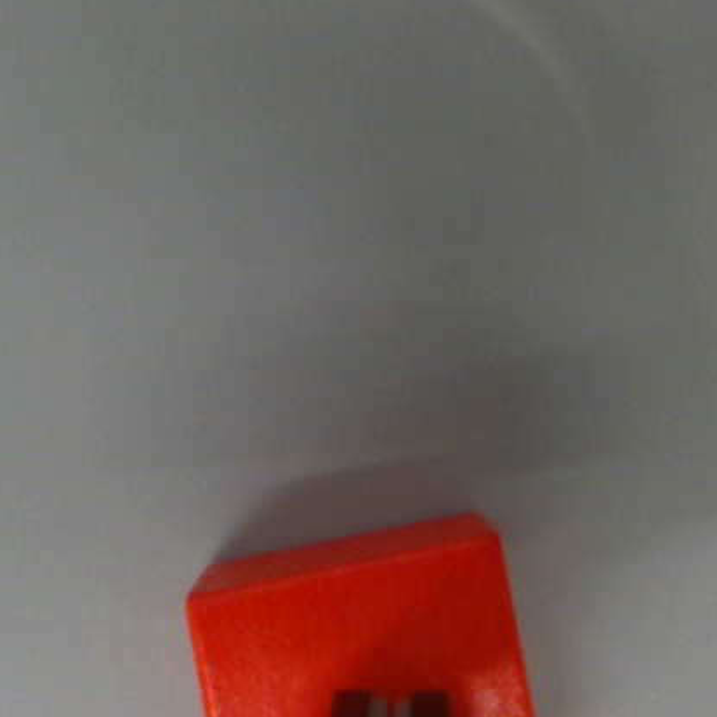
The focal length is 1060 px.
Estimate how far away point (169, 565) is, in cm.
16.3
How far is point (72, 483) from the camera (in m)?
0.16
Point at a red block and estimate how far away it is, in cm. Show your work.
Pixel: (400, 611)
Endpoints: (203, 699), (518, 640)
Size in the image = √((518 − 203)² + (699 − 640)²) = 320 px
Physical size ≈ 4.4 cm
Depth = focal length × physical size ÷ size in the image = 1060 × 4.4 ÷ 320 = 14.6 cm
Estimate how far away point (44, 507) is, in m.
0.16
